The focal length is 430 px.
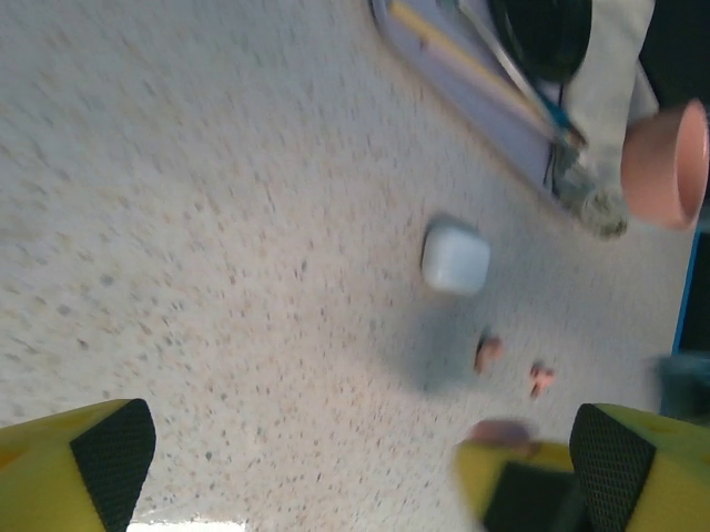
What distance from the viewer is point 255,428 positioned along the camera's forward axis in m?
0.223

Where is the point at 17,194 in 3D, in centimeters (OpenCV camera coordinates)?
(-12.2, -2.6, 15.5)

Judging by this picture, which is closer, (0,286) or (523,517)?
(0,286)

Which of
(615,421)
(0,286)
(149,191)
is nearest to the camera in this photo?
(615,421)

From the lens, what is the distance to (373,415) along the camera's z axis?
0.275 m

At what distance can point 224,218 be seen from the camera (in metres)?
0.205

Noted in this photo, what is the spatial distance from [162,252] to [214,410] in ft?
0.263

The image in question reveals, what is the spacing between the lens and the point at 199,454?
0.204 m

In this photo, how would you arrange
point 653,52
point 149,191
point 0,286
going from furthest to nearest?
1. point 653,52
2. point 149,191
3. point 0,286

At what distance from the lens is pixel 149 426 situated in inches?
3.75

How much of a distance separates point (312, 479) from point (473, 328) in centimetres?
16.5

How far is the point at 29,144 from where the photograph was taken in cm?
15.6

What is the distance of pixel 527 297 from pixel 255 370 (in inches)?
10.51

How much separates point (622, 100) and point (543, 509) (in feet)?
1.293

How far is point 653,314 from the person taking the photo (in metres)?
0.617

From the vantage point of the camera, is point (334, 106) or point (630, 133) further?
point (630, 133)

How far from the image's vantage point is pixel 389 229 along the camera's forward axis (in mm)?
274

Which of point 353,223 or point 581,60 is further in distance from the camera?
point 581,60

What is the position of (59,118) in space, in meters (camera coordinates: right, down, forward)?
(-0.111, -0.056, 0.161)

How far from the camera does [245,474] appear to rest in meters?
0.221

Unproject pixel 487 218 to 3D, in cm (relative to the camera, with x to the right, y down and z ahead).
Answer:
(10.4, -3.7, 34.0)

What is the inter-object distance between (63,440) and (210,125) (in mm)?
158

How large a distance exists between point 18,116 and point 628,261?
0.608m
